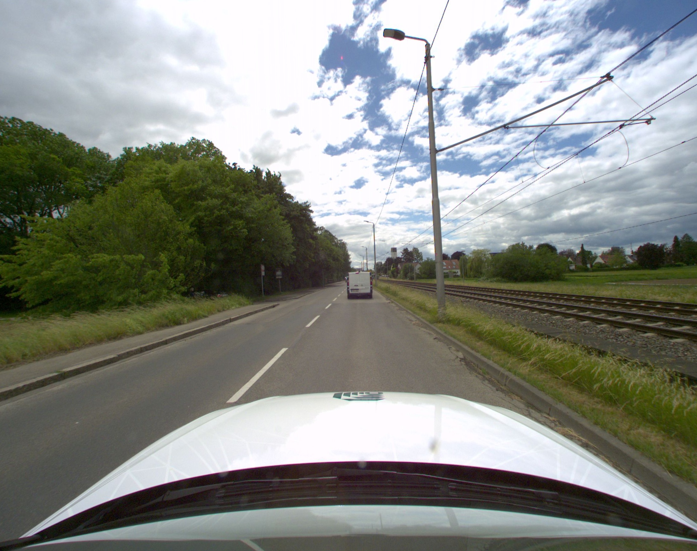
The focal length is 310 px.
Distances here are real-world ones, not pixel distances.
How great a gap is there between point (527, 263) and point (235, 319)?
65.7 meters

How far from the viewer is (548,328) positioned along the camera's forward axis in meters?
8.93

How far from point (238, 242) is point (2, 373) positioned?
19826 millimetres

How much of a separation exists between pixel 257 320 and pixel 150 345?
5210 mm

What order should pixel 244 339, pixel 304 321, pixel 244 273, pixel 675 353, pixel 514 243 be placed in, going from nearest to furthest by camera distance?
pixel 675 353 < pixel 244 339 < pixel 304 321 < pixel 244 273 < pixel 514 243

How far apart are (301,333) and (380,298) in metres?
13.7

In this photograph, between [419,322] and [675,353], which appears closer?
[675,353]

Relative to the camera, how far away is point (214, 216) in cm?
2236

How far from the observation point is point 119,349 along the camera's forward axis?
7.45 meters

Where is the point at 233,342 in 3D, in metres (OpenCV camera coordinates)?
(-2.97, 1.73, 7.99)

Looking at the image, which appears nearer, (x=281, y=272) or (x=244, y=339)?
(x=244, y=339)

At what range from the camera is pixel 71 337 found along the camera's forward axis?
26.6 feet

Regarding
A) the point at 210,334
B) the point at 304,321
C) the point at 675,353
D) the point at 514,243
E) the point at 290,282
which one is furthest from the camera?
the point at 514,243

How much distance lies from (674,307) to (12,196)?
5392cm

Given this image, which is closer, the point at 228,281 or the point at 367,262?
the point at 228,281

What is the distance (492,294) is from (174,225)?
67.4 feet

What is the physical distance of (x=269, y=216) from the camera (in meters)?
26.5

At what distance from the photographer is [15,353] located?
6614 millimetres

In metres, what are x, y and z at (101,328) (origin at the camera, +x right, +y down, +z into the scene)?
(-7.11, 1.51, 8.96)

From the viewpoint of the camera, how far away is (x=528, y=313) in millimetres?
11407

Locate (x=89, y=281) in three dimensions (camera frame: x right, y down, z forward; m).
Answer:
(-12.92, 0.28, 15.53)

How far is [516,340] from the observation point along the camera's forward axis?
430 cm

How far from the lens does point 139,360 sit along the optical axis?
6837 mm
